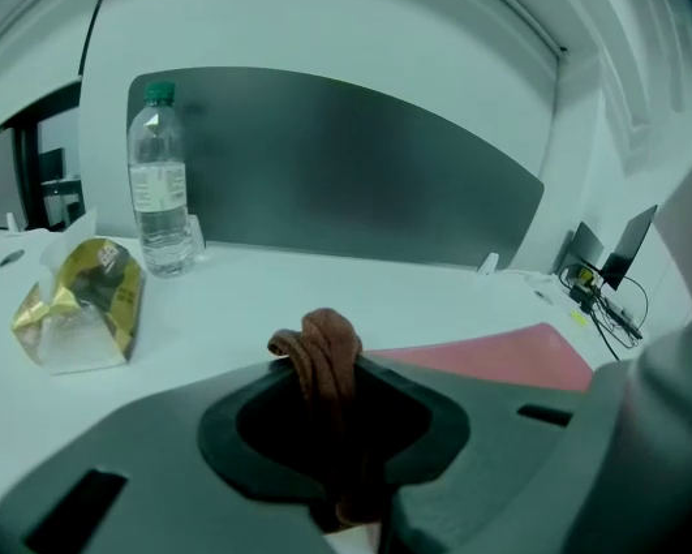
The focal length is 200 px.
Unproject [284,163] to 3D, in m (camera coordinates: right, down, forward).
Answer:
(-0.076, -0.143, 0.217)

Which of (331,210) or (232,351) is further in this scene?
(331,210)

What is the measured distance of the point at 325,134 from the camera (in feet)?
0.678

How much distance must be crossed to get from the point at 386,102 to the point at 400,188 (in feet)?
0.396

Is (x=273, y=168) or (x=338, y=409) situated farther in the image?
(x=273, y=168)

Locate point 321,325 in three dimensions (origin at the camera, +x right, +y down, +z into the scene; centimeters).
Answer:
(-1.3, 2.5, 10.1)

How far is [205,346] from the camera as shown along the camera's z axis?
144 millimetres

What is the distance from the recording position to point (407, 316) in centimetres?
24.4

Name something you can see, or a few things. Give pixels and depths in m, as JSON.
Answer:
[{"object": "cloth", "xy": [325, 355], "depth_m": 0.093}]

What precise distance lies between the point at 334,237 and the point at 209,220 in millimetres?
188

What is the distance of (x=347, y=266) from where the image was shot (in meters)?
0.311

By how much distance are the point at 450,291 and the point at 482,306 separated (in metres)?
0.063

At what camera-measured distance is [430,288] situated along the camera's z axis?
314mm

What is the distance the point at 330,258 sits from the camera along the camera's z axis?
31.6 cm

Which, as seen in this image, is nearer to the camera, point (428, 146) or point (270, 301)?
point (270, 301)

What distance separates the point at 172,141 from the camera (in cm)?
13.7

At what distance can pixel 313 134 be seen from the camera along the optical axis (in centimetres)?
20.4

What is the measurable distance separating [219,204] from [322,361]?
25.1cm
